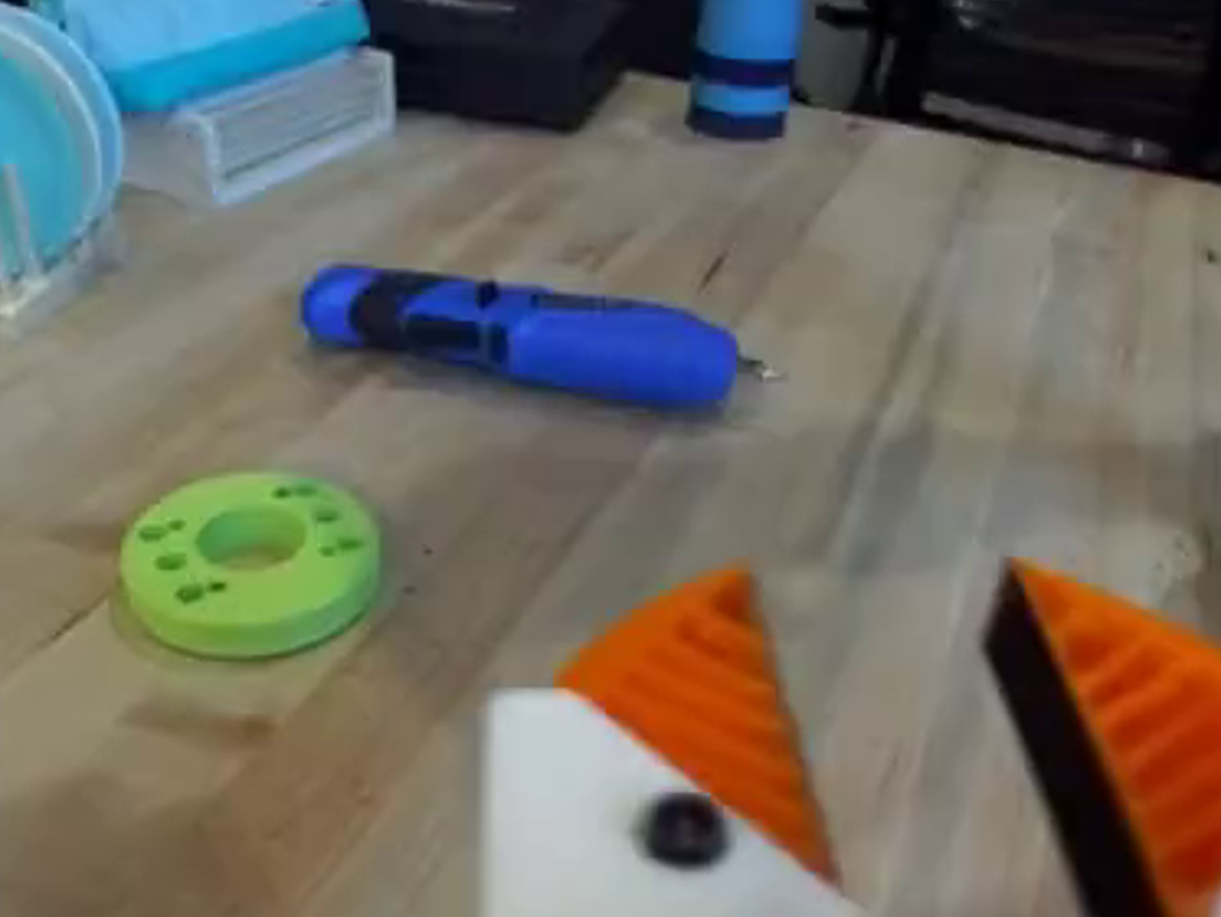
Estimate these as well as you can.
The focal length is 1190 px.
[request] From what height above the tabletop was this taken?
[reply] Approx. 0.286 meters
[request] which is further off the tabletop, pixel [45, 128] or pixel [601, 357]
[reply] Pixel [45, 128]
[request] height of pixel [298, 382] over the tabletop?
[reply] Approx. 0.000 meters
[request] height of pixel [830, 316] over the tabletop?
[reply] Approx. 0.000 meters
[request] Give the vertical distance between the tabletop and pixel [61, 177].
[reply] Approx. 0.062 meters
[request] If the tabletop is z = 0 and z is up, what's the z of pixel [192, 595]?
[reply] Approx. 0.017 meters
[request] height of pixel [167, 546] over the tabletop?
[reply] Approx. 0.020 meters
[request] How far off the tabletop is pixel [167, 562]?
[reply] Approx. 0.018 meters
